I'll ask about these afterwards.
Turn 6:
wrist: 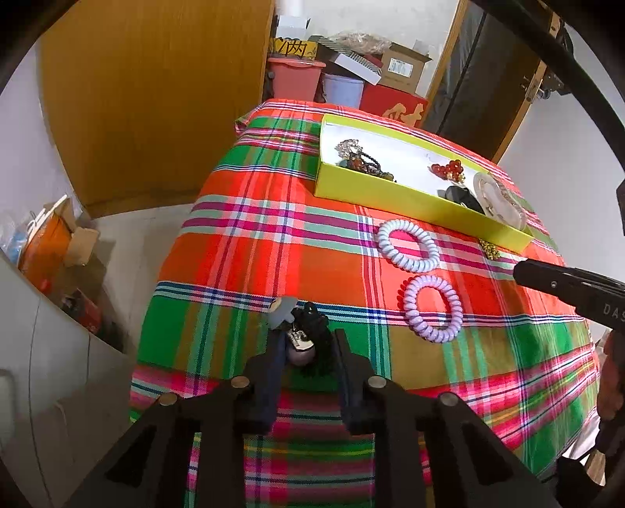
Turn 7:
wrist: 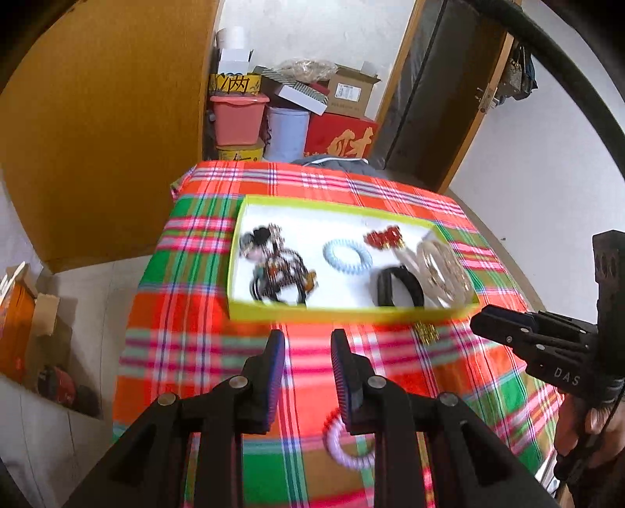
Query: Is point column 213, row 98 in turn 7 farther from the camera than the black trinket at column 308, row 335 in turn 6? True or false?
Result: True.
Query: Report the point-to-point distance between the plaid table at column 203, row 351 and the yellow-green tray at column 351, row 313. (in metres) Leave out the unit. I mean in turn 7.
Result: 0.127
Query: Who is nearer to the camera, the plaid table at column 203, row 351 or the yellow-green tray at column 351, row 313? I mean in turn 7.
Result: plaid table
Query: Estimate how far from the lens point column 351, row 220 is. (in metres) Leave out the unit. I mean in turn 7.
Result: 0.311
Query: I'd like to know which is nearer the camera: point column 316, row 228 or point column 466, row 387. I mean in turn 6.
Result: point column 466, row 387
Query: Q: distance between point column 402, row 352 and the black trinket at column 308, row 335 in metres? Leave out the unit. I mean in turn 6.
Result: 0.063
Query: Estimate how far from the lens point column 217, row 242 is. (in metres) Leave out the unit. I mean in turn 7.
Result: 0.253
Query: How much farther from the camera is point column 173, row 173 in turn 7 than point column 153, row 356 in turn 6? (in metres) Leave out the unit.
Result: 0.485
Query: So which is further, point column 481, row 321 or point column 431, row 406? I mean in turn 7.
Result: point column 481, row 321
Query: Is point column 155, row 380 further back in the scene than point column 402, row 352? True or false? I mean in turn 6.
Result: False.
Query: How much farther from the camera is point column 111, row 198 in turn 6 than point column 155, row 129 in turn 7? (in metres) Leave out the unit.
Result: 0.226
